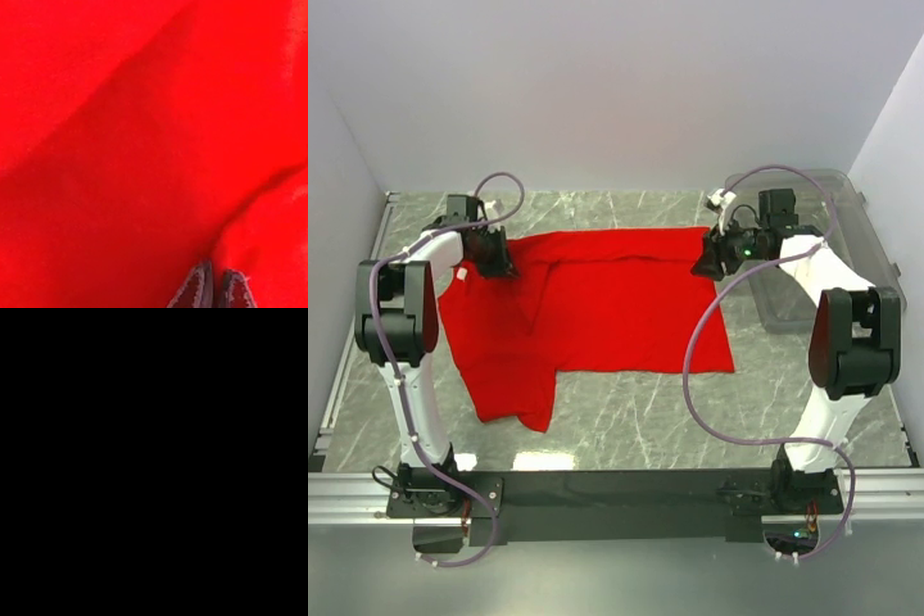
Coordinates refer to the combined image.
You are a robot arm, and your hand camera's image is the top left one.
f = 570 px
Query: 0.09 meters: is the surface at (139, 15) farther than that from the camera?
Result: Yes
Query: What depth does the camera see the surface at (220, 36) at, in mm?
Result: The camera is 143 millimeters from the surface at (220, 36).
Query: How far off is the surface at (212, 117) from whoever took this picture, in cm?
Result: It's about 14.8 centimeters away.
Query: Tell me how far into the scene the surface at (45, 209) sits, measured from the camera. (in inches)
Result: It's roughly 5.6 inches from the lens.
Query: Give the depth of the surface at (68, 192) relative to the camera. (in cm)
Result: I'd say 14.3 centimeters.
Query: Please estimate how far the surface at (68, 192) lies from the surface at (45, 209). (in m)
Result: 0.007 meters
